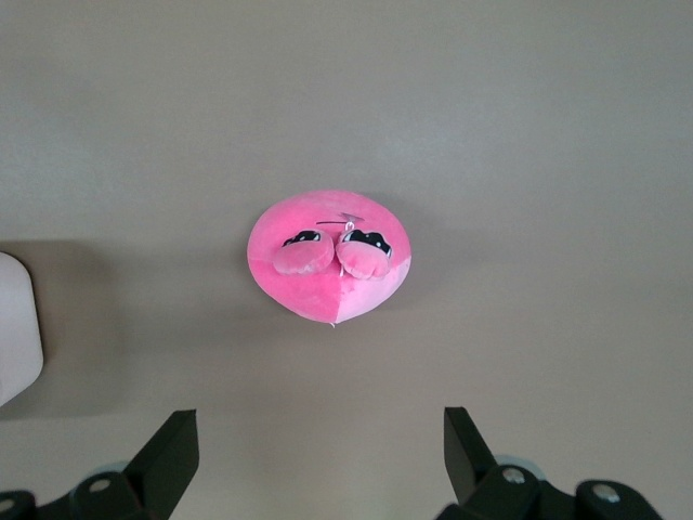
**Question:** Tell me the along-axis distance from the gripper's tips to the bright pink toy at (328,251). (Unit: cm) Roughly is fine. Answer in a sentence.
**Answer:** In the gripper's forward direction, the gap from the tips to the bright pink toy at (328,251) measures 23 cm.

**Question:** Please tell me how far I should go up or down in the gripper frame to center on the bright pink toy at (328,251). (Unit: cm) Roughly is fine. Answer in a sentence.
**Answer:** In end-effector coordinates, the vertical delta from the gripper's pointing axis to the bright pink toy at (328,251) is 4 cm up.

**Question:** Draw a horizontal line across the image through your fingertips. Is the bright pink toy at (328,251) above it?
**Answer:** Yes.

